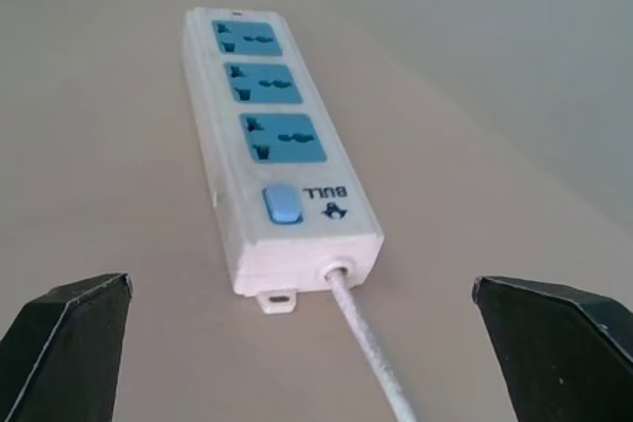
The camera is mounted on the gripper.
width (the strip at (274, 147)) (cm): 5.9
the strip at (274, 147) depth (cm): 23.0
